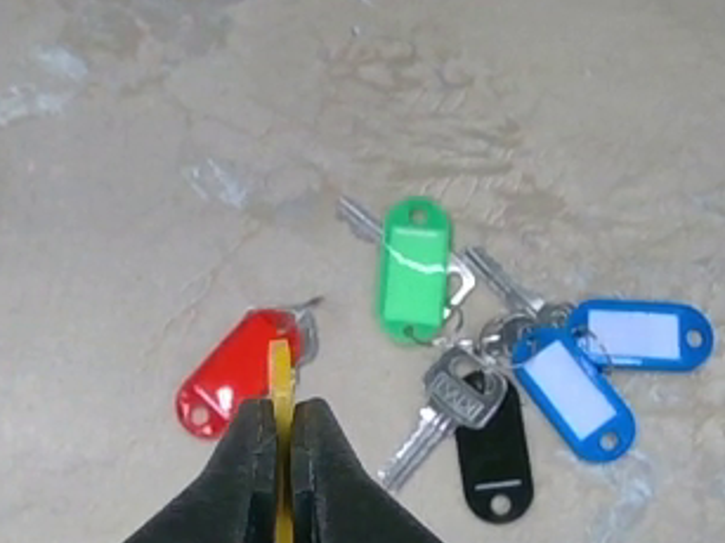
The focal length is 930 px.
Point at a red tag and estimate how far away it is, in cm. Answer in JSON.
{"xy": [237, 378], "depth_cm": 30.0}
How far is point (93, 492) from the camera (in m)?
0.298
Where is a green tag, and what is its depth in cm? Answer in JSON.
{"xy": [409, 267], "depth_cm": 30.3}
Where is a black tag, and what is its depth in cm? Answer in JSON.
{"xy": [492, 466], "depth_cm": 29.4}
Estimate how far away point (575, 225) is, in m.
0.309
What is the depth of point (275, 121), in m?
0.317
